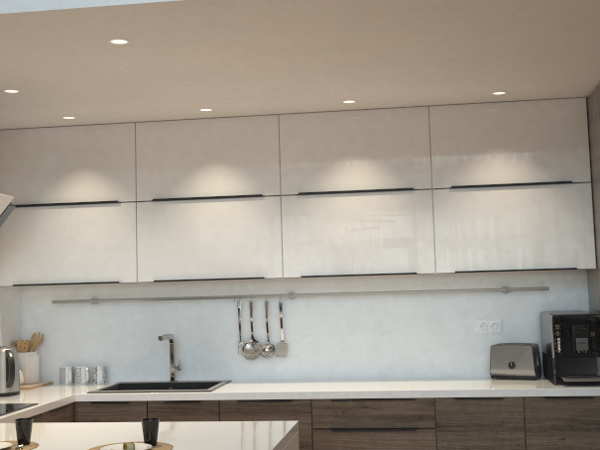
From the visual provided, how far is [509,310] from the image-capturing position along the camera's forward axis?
5131 millimetres

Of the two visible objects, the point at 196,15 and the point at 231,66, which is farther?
the point at 231,66

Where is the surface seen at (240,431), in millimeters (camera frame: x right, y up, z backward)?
(-231, -803, -3435)

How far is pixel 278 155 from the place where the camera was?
5.06 metres

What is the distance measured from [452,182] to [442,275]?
60 cm

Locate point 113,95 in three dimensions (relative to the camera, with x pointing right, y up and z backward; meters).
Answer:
(-0.95, 0.66, -4.47)

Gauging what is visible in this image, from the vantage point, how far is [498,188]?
192 inches

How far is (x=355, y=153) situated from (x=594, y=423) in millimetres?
1911

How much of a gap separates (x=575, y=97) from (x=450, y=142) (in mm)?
725

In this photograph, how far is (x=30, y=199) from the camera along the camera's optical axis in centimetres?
525

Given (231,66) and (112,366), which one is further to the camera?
(112,366)

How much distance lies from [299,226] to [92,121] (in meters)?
1.36

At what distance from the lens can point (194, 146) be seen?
513 cm

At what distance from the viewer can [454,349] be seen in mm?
5164

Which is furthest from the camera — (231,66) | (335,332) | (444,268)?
(335,332)

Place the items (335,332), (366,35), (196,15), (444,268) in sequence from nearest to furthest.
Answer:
(196,15) < (366,35) < (444,268) < (335,332)

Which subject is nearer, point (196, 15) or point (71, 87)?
point (196, 15)

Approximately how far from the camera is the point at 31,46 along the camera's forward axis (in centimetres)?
353

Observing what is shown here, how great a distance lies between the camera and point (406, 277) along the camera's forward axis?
523 cm

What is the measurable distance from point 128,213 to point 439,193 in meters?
1.81

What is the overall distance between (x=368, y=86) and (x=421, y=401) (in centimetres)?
165

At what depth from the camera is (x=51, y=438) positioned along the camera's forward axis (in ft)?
11.2

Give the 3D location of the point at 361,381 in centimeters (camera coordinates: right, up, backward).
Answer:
(35, -90, -509)
